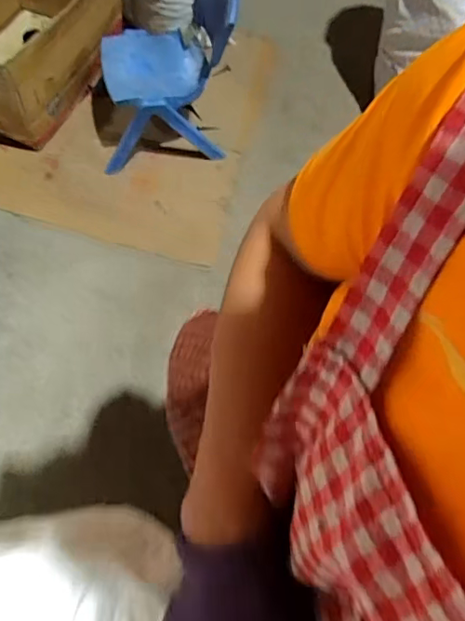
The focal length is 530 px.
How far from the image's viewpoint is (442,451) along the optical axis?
0.209 m

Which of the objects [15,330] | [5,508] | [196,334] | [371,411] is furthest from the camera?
[15,330]

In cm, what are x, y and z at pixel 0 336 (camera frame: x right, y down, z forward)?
(-55.3, 6.1, 123.8)

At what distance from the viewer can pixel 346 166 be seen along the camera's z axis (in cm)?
25.9

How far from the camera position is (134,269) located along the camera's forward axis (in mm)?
1302

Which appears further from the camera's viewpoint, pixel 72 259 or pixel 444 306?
pixel 72 259

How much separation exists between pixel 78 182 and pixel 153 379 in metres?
0.594

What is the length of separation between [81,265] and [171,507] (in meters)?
0.579

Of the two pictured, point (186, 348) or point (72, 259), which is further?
point (72, 259)

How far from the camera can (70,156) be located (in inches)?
57.20

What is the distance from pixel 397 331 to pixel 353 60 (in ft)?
6.005

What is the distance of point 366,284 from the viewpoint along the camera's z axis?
0.224 metres

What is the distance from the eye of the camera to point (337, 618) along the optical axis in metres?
0.303

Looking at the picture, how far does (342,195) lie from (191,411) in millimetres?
409

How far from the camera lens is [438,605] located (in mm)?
211

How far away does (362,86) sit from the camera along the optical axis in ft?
5.841

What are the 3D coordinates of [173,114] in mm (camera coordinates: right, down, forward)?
(-154, -514, 1321)

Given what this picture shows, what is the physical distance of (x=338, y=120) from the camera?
1.570 meters

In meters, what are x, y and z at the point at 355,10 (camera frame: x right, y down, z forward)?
(0.432, -1.039, 1.751)

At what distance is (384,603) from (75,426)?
1.040 m

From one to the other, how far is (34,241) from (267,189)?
653 mm

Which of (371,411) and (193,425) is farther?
(193,425)

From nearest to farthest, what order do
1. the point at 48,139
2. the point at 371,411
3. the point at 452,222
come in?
the point at 452,222 → the point at 371,411 → the point at 48,139
